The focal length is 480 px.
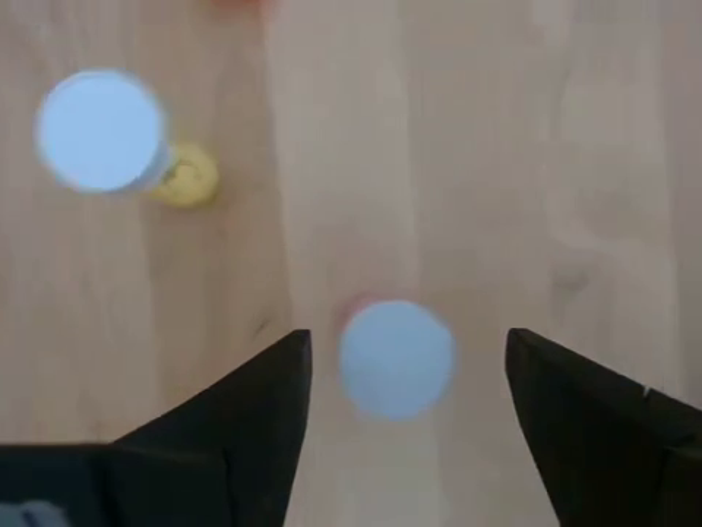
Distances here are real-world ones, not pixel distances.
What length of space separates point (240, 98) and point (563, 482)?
0.146 m

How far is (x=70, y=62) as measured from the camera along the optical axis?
16.1 cm

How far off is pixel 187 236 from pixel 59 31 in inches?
3.19

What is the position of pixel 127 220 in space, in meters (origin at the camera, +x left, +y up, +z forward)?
(0.076, 0.015, 0.162)

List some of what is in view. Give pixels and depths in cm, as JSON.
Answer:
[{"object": "upright orange bottle", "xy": [101, 129], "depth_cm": 10.2}]

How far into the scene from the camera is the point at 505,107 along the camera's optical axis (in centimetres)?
16.5

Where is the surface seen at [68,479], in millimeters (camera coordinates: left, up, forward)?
(21, -16, 36)

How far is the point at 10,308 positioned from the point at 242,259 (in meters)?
0.080

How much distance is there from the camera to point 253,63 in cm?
16.3

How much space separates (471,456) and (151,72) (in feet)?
0.569

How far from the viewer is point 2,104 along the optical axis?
0.161 meters

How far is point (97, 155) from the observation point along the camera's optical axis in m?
0.102

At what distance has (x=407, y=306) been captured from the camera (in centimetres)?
10.7

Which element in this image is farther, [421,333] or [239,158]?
[239,158]

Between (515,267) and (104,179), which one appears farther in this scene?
(515,267)

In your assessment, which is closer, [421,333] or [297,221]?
[421,333]

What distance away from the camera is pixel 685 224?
16.8 centimetres

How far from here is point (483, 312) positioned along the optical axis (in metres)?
0.166
